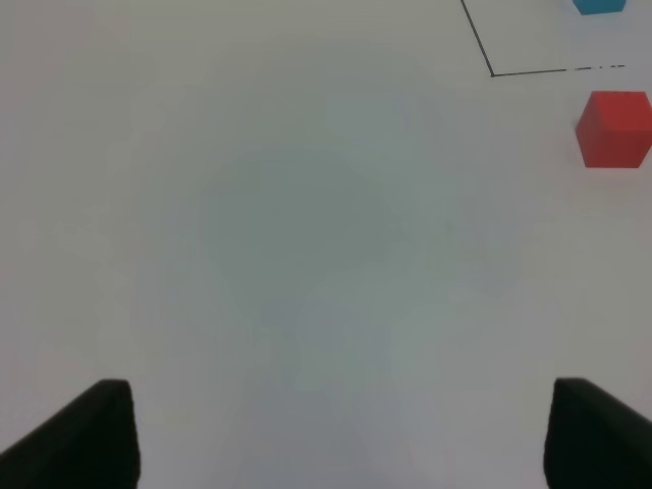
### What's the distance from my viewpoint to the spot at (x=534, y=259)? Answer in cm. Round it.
42

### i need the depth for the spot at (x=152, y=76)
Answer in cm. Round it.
51

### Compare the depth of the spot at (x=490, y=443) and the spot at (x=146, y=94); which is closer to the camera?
spot at (x=490, y=443)

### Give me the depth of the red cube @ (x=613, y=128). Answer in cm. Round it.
44

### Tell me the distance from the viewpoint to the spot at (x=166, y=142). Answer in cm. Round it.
47

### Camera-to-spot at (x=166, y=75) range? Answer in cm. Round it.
51

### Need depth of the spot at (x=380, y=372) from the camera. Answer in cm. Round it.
37

